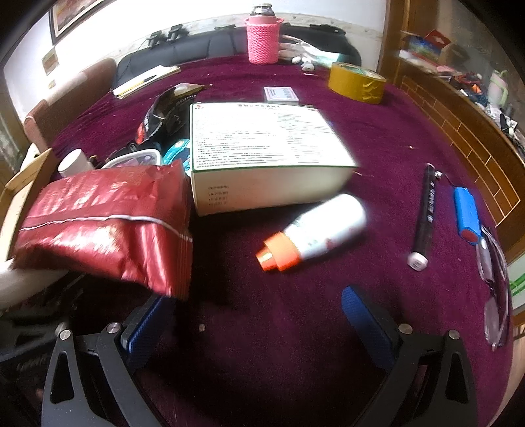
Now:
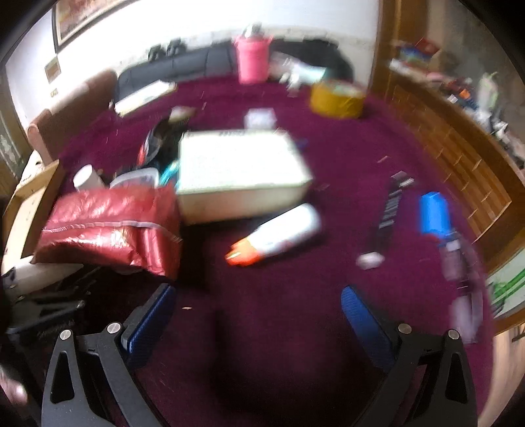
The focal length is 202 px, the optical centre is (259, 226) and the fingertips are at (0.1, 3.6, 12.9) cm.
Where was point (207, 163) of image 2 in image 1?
[225, 135]
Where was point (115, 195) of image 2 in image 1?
[102, 179]
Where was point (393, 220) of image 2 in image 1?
[431, 215]
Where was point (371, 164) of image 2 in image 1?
[398, 152]
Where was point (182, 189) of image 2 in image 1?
[193, 166]
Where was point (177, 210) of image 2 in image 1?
[185, 197]
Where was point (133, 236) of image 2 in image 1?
[124, 235]
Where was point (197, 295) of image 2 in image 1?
[217, 310]
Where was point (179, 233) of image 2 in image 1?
[188, 230]
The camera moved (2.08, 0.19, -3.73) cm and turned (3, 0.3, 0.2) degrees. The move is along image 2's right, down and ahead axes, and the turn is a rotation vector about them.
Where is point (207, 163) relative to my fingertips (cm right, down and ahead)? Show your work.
In image 1: (225, 135)
Lens distortion: too large to triangulate
Depth by eye ~ 14.3 cm
Right of the camera ~ -3.9 cm
Down from the camera ~ -4.7 cm
Offset = (right, down, depth) - fingertips = (-3.9, -4.7, 14.3) - (0.1, 3.6, 12.9) = (-4.0, -8.3, 1.4) cm
Between the fingers? no
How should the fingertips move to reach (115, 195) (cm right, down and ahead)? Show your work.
In image 1: (102, 179)
Lens distortion: significant, but it mostly cancels in the depth
With the camera's turn undone = (102, 179) rotated by (-3, -0.3, -0.2) degrees = (102, 190)
Parallax in x = 102 - 115 = -13 px
Pixels from centre = 102 - 259 = -157 px
Depth = (focal length * move right - pixels from centre * move ahead) / parallax = (202 * 2.08 - (-157) * (-3.73)) / (-13) = (420.16 - 585.61) / (-13) = -165.45 / (-13) = 12.7 cm
Right of the camera ~ -11.3 cm
Down from the camera ~ -2.4 cm
Offset = (right, down, depth) - fingertips = (-11.3, -2.4, 12.7) - (0.1, 3.6, 12.9) = (-11.4, -6.0, -0.2) cm
Between the fingers? no
